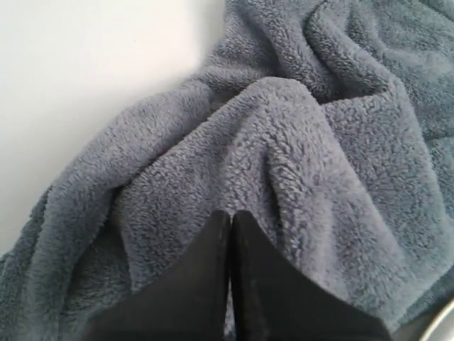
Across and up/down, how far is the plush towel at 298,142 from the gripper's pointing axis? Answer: 29 millimetres to the right and 28 millimetres up
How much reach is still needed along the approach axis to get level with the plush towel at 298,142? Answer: roughly 37 millimetres
